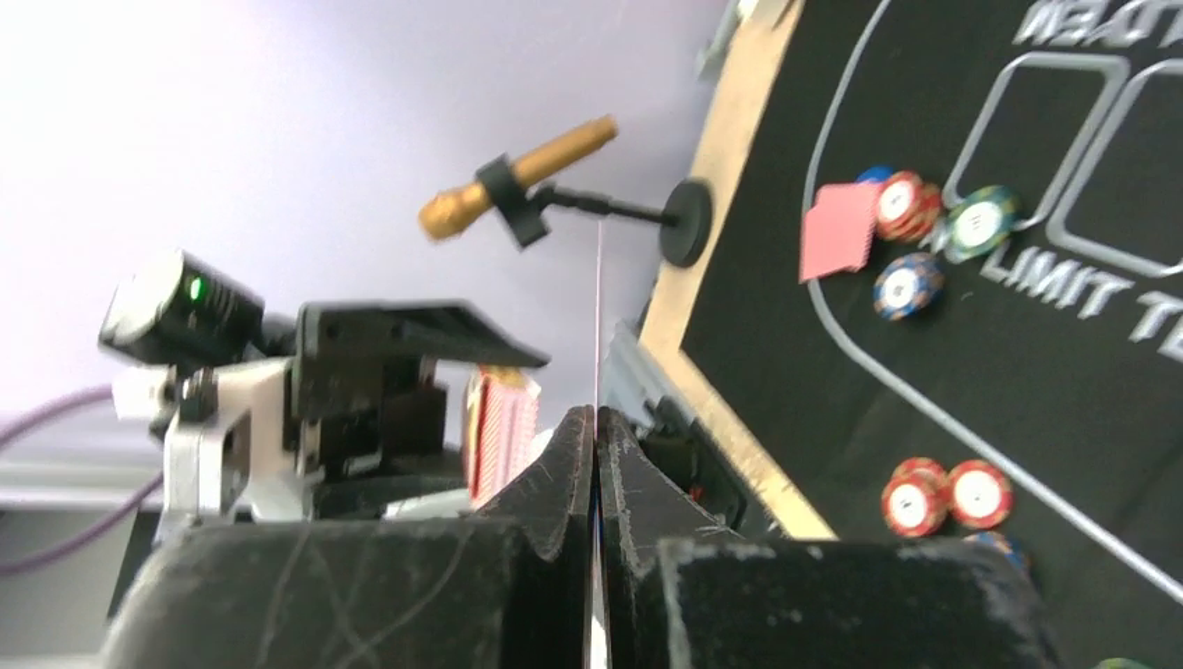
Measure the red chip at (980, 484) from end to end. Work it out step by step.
Real span: about 4.0 cm
Edges: (980, 460), (980, 528)
Span in pixels = 528 - 460 = 68 px
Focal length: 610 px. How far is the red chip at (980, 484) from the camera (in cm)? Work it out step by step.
Distance = focal length * real span / span in pixels = 610 * 4.0 / 68 = 35.9 cm
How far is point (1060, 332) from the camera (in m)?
0.329
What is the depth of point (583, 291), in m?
0.859
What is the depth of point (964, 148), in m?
0.399
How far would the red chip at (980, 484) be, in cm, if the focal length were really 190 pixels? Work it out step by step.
Distance = focal length * real span / span in pixels = 190 * 4.0 / 68 = 11.2 cm
